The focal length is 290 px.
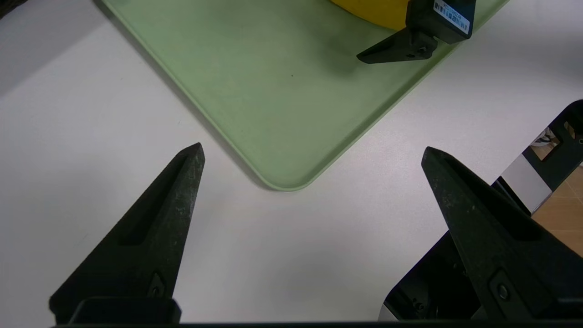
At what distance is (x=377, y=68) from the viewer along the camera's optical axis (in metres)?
0.296

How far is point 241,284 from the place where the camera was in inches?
10.68

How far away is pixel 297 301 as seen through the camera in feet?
0.918

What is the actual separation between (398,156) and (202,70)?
8.22 inches

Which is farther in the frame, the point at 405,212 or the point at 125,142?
the point at 405,212

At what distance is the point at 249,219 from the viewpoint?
27.4cm

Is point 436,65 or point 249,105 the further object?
point 436,65

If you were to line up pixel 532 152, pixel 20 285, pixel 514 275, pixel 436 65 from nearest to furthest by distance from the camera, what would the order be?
pixel 514 275, pixel 20 285, pixel 436 65, pixel 532 152

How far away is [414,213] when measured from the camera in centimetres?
30.3

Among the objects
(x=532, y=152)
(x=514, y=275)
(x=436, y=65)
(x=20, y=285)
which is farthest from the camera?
(x=532, y=152)

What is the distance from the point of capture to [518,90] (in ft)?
1.072

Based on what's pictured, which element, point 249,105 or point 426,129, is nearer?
point 249,105

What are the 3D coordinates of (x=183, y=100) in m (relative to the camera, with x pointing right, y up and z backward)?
(-0.097, 0.059, -0.266)

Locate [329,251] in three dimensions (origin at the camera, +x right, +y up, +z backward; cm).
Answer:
(3.8, -8.3, -28.6)

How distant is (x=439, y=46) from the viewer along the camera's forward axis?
12.14 inches

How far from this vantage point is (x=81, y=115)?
0.251m

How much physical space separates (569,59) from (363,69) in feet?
0.842

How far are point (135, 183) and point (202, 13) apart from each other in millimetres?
166

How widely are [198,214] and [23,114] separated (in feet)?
0.545

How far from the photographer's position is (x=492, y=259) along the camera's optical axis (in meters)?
0.081

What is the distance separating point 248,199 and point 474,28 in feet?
0.991

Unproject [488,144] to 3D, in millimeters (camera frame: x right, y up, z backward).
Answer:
(217, 24, -319)

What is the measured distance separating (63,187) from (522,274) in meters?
0.306
